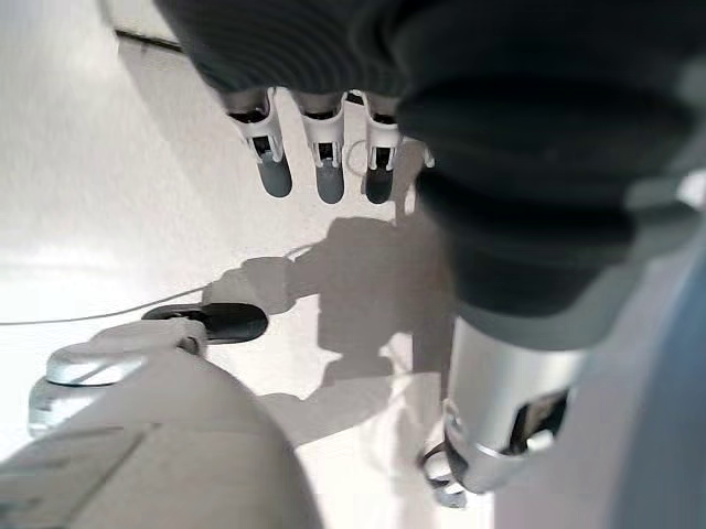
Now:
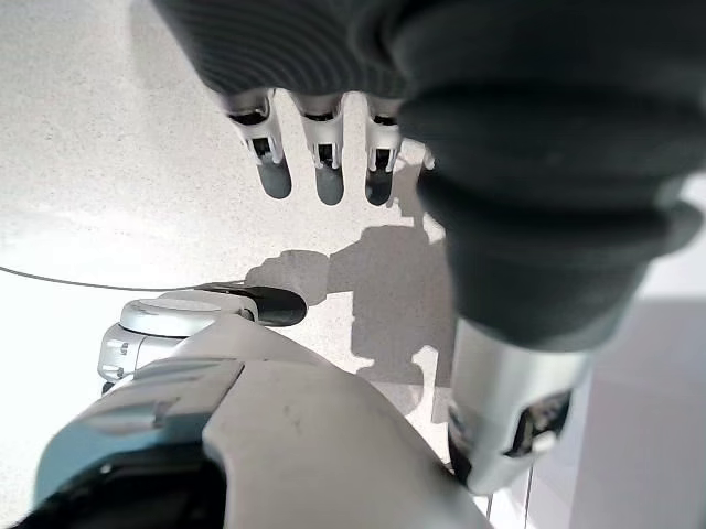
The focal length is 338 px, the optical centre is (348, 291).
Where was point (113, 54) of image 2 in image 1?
[17, 80]
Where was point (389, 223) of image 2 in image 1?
[344, 218]
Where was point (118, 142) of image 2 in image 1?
[38, 173]
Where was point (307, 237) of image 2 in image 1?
[260, 244]
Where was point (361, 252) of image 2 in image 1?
[319, 252]
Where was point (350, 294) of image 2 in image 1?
[314, 296]
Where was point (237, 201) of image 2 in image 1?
[179, 217]
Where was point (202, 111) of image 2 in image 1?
[125, 128]
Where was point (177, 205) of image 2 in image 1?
[113, 231]
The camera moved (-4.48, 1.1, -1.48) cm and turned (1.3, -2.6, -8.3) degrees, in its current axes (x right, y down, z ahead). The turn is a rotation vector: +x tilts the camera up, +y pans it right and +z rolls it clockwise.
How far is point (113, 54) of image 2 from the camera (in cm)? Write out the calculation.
In image 1: (17, 80)
Lens distortion: small
Corrected for the turn = (17, 80) rotated by (-1.3, 2.6, 8.3) degrees = (81, 57)
Disparity in x = 81 - 113 = -32 px
Pixels from centre = 81 - 348 = -267 px
Depth = (focal length · move right - pixels from centre · move ahead) / disparity = (338 · (-4.48) - (-267) · (-1.48)) / (-32) = (-1514.24 - 395.16) / (-32) = -1909.4 / (-32) = 59.7 cm
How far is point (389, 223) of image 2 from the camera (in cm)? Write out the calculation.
In image 1: (344, 218)
Lens distortion: small
Corrected for the turn = (344, 218) rotated by (-1.3, 2.6, 8.3) degrees = (369, 227)
Disparity in x = 369 - 389 = -20 px
Pixels from centre = 369 - 348 = 21 px
Depth = (focal length · move right - pixels from centre · move ahead) / disparity = (338 · (-4.48) - 21 · (-1.48)) / (-20) = (-1514.24 - (-31.08)) / (-20) = -1483.16 / (-20) = 74.2 cm
